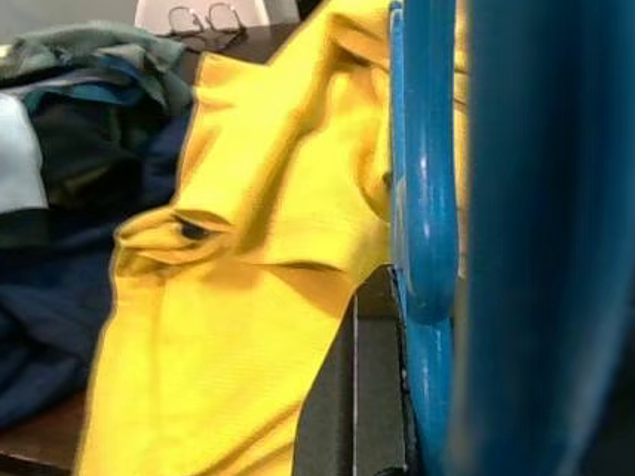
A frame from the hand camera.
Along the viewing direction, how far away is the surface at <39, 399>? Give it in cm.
I'd estimate 27.7 cm.
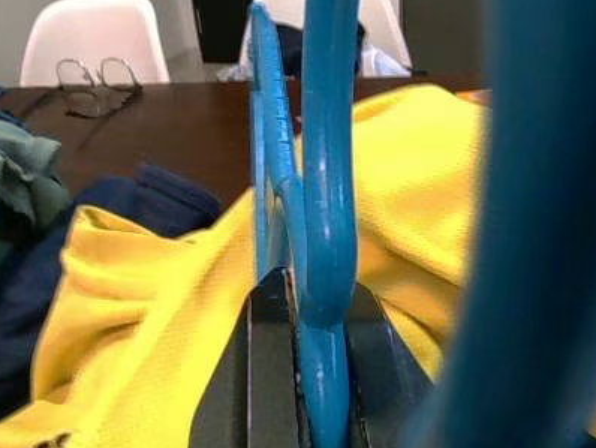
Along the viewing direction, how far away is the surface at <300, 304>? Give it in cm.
I'd estimate 7.7 cm.
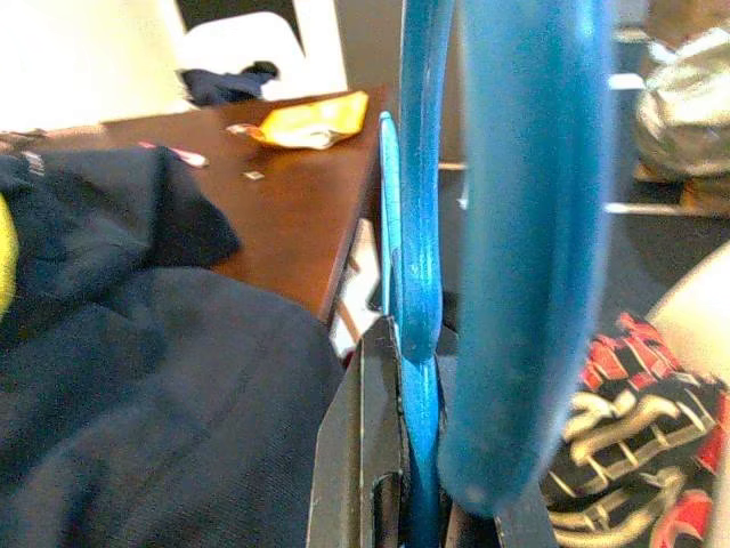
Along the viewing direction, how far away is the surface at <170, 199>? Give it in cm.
I'd estimate 31.4 cm.
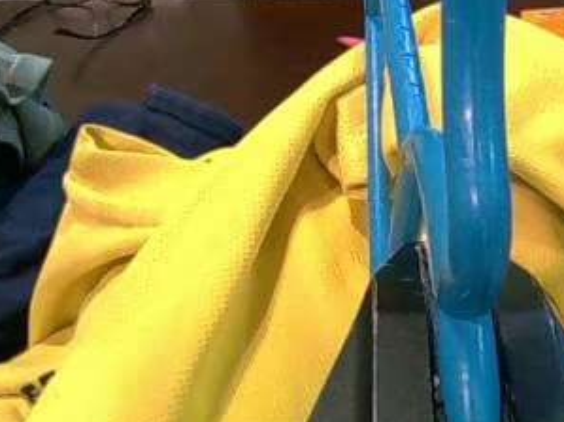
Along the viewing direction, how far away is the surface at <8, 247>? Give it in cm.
I'd estimate 34.6 cm.
